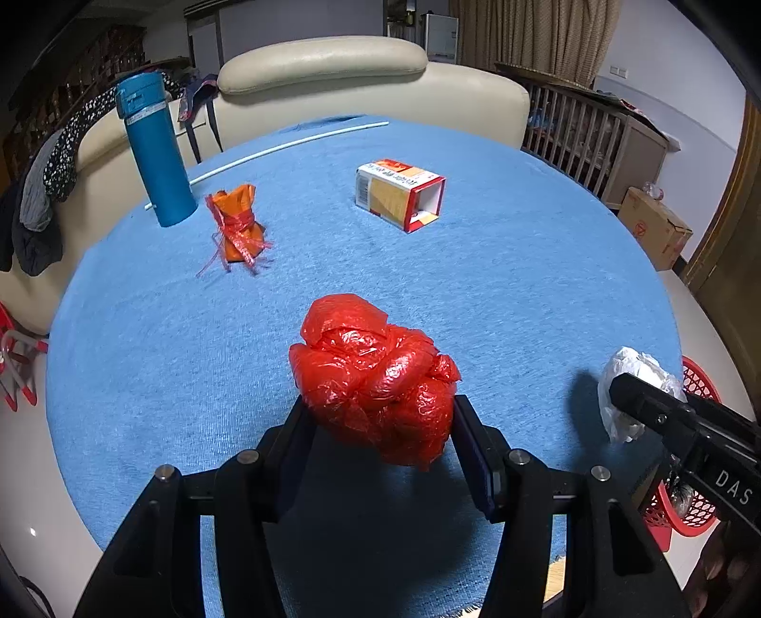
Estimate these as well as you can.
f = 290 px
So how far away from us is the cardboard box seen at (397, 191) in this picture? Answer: Approx. 25.4 centimetres
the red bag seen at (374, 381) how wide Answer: Approx. 6.3 centimetres
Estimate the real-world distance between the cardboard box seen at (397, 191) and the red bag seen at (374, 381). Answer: Approx. 21.4 centimetres
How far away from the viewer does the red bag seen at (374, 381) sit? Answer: Approx. 9.7 centimetres
